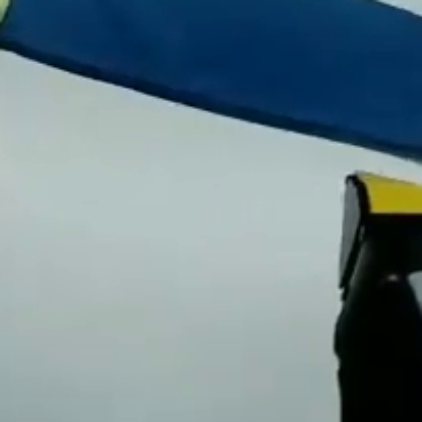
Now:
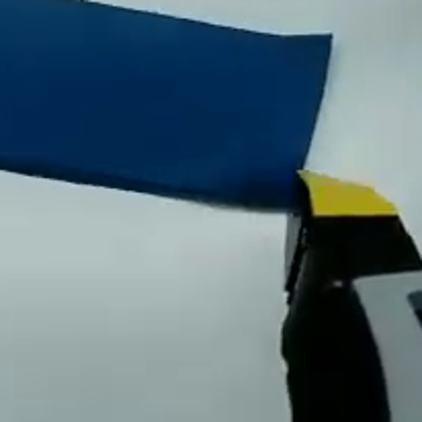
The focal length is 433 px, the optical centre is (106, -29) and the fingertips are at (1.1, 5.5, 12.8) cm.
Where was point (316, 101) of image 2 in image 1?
out of view
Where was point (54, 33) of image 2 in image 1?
[279, 4]
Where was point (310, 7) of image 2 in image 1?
out of view
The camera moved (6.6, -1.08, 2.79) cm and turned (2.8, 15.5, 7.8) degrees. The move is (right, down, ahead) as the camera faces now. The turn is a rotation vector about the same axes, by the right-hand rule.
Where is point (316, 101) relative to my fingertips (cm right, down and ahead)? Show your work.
In image 1: out of view, so can't triangulate
Depth by eye: about 15.5 cm
Right of the camera: about 8.5 cm
Down from the camera: about 5.2 cm
Offset = (right, down, depth) - fingertips = (8.5, 5.2, 15.5) - (1.1, 5.5, 12.8) = (7.4, -0.3, 2.7) cm
Between the fingers? no
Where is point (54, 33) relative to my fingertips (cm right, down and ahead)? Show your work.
In image 1: (279, 4)
Lens distortion: too large to triangulate
Depth by eye: about 22.6 cm
Right of the camera = (x - centre x) * depth / focal length = (54 - 106) * 22.6 / 433 = -2.7 cm
Down from the camera = (y - centre y) * depth / focal length = (33 - (-29)) * 22.6 / 433 = 3.2 cm
Offset = (right, down, depth) - fingertips = (-2.7, 3.2, 22.6) - (1.1, 5.5, 12.8) = (-3.8, -2.3, 9.8) cm
Between the fingers? no
